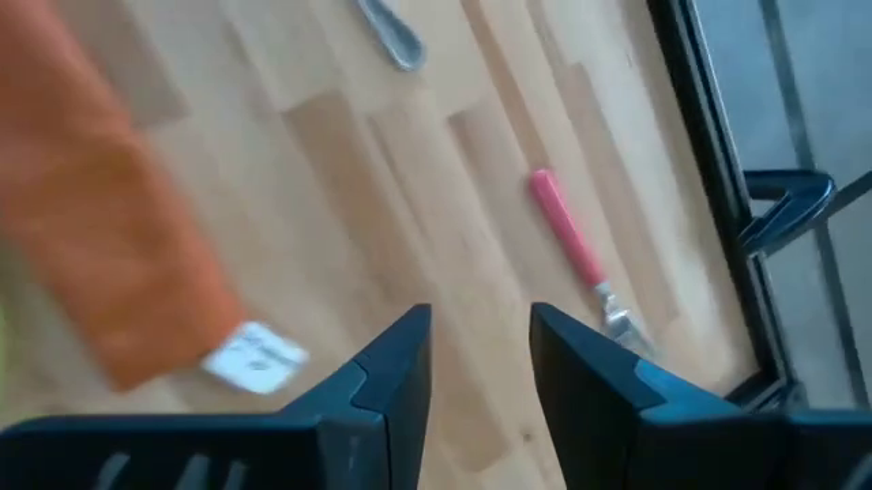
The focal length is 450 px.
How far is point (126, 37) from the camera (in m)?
0.23
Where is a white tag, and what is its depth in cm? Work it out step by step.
Position in the image: (252, 357)
Edges: (239, 388), (273, 331)
Span in pixels = sqrt((273 - 239)^2 + (388 - 331)^2) = 66 px
Physical span ≈ 4.0 cm
Distance = focal length * physical span / span in pixels = 450 * 4.0 / 66 = 27.3 cm
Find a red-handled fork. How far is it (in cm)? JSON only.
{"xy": [572, 244], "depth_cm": 33.8}
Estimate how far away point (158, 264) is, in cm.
23.2
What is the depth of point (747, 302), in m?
0.40
